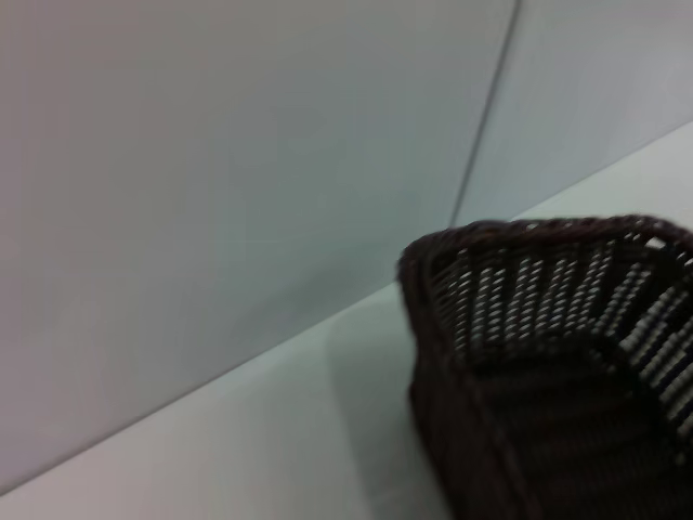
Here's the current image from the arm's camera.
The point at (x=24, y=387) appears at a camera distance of 32.3 centimeters.
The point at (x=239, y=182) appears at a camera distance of 31.5 centimeters.
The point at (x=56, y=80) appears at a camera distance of 21.5 centimeters.
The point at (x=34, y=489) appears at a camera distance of 39.2 centimeters.
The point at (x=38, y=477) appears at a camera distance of 39.7 centimeters.
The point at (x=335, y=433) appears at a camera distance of 44.3 centimeters.
